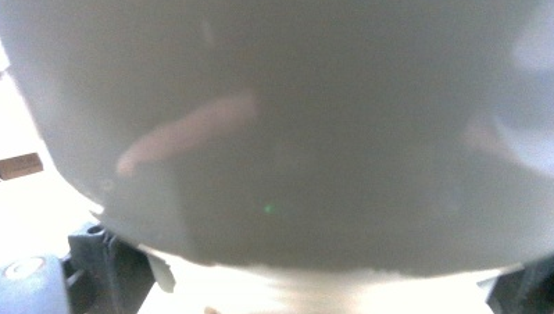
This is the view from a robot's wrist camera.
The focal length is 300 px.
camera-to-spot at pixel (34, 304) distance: 6.1 cm
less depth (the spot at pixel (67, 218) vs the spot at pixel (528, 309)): the spot at pixel (528, 309)
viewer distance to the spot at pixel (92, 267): 7.7 cm
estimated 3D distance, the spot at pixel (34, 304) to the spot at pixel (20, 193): 41.9 cm
